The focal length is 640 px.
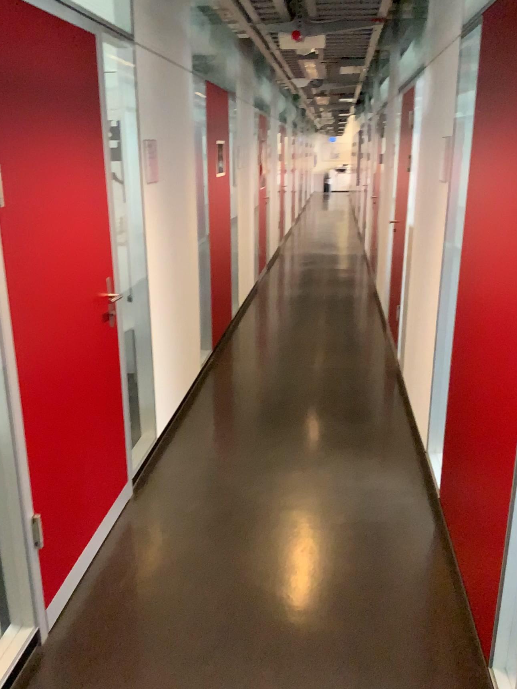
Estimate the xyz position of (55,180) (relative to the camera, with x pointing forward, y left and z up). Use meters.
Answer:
(2.20, 0.70, 0.56)

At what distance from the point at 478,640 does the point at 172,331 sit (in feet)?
8.24

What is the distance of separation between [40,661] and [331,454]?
193 centimetres

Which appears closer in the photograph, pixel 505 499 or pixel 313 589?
pixel 505 499

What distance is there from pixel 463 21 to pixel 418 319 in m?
1.50

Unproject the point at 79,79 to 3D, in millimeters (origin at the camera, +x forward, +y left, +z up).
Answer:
(2361, 663, 982)

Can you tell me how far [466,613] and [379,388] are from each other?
242 cm

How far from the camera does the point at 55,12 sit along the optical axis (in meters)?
2.16

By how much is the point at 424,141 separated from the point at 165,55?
1535 millimetres

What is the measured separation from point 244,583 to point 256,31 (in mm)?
2941

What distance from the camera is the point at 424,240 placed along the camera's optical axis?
3476 mm

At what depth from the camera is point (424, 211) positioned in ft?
11.4

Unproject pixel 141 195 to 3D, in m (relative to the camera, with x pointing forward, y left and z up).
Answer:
(3.37, 0.61, 0.78)

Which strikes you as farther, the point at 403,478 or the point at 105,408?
the point at 403,478

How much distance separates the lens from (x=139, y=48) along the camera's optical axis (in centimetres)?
325

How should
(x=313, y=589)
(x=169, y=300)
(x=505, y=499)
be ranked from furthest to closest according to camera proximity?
(x=169, y=300)
(x=313, y=589)
(x=505, y=499)

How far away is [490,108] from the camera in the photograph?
209cm

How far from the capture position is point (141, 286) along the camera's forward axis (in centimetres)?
319

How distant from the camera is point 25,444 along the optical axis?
2.05 metres

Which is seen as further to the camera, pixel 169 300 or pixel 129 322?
pixel 169 300

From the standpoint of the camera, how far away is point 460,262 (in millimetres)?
2241

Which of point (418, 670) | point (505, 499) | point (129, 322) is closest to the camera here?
point (505, 499)

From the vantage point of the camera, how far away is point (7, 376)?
199cm
